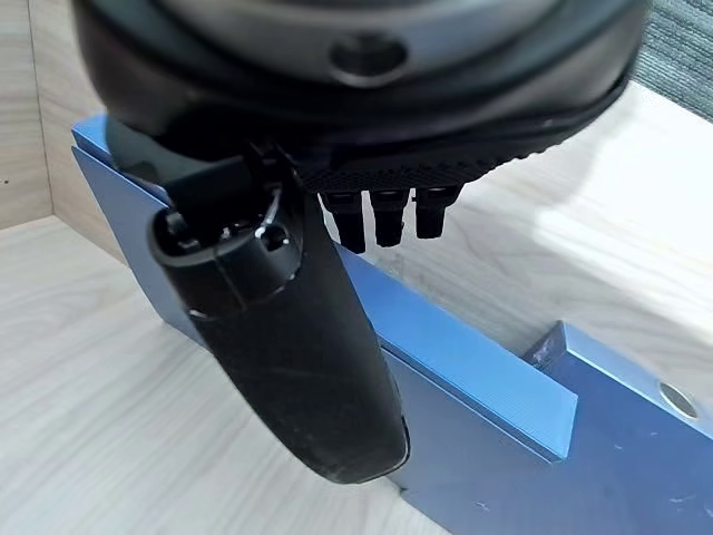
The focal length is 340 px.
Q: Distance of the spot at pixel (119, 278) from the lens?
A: 389 millimeters.
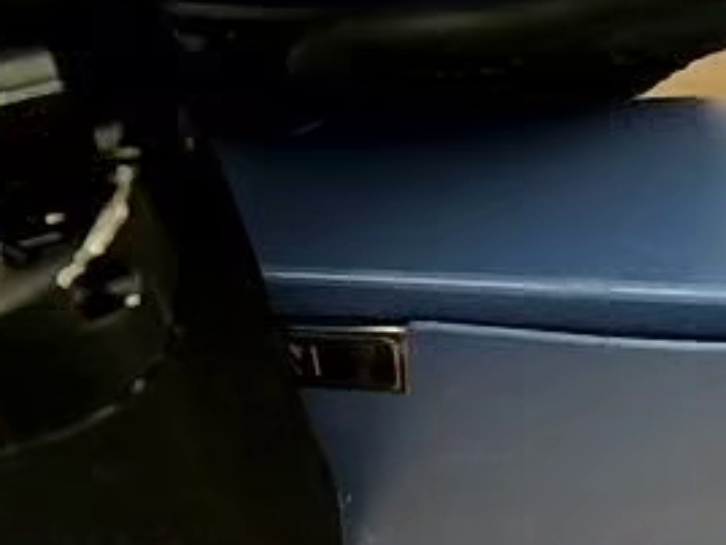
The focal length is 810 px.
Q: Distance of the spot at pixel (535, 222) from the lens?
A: 88 millimeters.
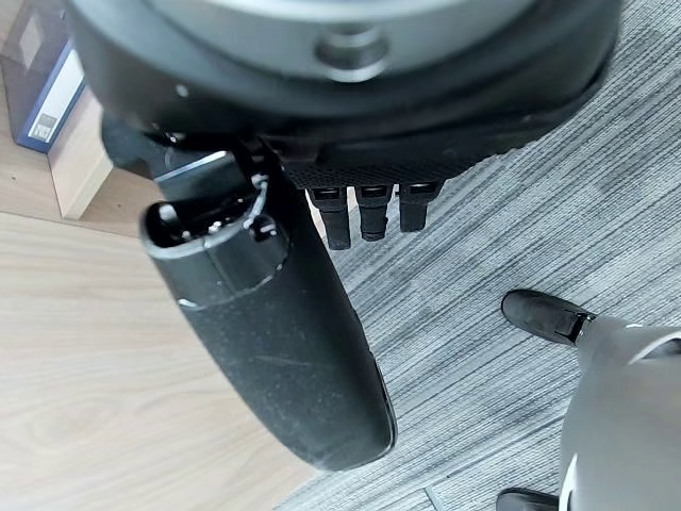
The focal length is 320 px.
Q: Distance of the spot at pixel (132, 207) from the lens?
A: 472 millimeters.
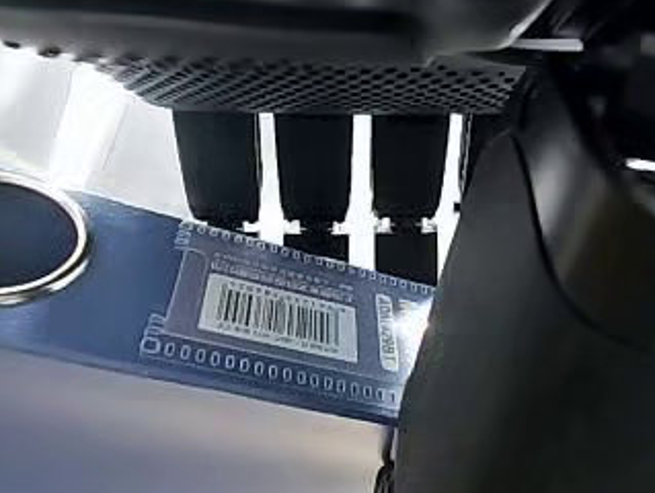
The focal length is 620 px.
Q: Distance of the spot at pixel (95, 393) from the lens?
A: 103 millimeters.
